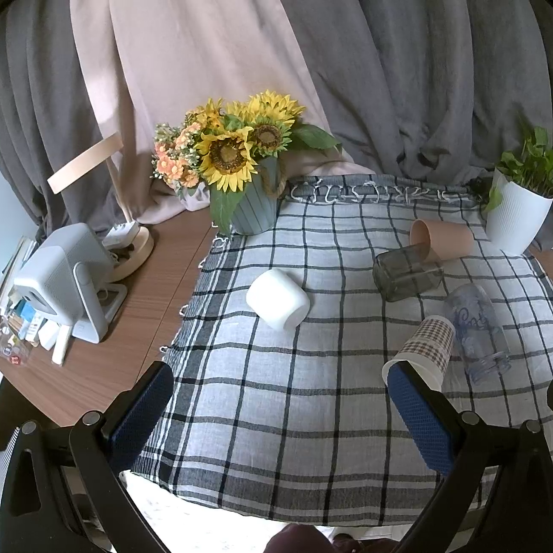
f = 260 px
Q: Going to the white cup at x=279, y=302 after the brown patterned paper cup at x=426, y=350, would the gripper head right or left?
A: Left.
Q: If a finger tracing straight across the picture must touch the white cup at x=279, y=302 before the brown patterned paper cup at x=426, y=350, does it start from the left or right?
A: Left.
